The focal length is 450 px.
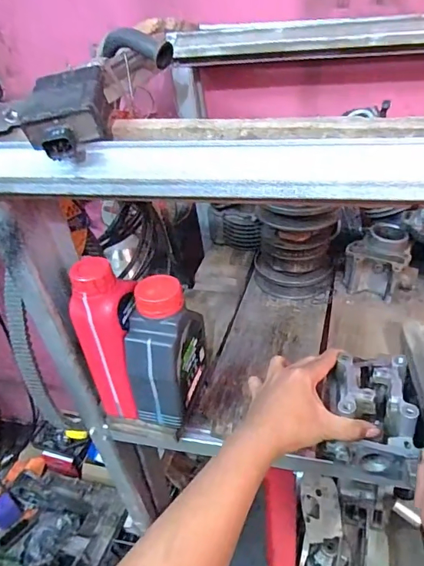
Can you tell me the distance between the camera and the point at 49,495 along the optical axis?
1552 millimetres

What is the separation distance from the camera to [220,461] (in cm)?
41.7

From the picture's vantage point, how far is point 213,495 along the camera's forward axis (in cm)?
38.9

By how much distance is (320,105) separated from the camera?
35.52 inches

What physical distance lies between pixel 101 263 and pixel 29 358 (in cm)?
15.5

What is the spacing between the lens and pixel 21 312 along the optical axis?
1.735 ft

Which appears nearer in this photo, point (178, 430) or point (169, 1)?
point (178, 430)

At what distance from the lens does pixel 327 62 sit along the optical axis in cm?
83.3

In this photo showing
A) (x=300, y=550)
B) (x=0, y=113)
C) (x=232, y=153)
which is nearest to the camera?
(x=232, y=153)

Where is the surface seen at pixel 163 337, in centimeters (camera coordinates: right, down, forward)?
(-5.4, 6.2, 51.4)

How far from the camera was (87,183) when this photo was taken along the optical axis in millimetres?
364

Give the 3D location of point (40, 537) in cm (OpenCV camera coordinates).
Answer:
(-53.6, 79.9, 144.1)

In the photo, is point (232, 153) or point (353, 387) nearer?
point (232, 153)

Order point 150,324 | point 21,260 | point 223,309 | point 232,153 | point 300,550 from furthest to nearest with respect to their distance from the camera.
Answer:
point 300,550 → point 223,309 → point 150,324 → point 21,260 → point 232,153

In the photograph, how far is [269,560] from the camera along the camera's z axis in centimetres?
90.0

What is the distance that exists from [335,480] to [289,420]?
0.561 m

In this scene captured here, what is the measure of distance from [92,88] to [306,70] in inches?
23.99

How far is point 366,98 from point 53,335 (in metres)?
0.715

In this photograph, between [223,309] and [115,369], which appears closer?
[115,369]

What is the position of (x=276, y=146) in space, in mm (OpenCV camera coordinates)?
(48, -101, 336)

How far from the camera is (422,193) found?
29.5 centimetres

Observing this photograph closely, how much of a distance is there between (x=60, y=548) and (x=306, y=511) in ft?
2.690

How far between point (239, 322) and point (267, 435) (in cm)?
31.9
